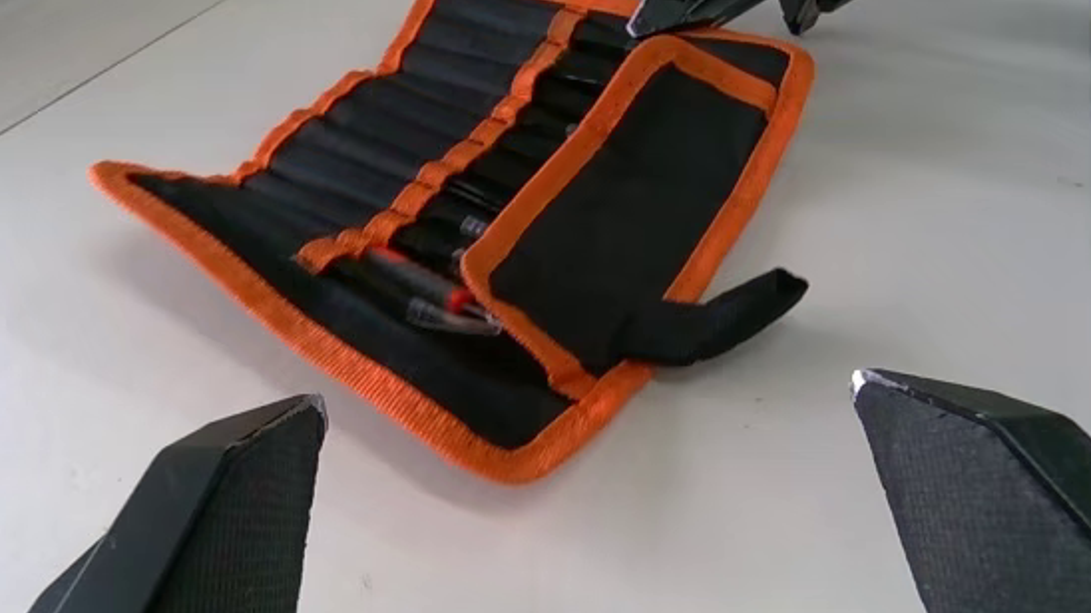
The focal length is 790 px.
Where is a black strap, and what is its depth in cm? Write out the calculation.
Location: (671, 333)
Endpoints: (618, 349), (800, 297)
Span in pixels = sqrt((800 - 618)^2 + (349 - 297)^2) = 189 px
Physical span ≈ 5.2 cm
Depth = focal length * physical span / span in pixels = 790 * 5.2 / 189 = 21.7 cm
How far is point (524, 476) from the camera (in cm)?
17.5
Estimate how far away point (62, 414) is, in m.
0.19
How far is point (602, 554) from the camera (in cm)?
16.3
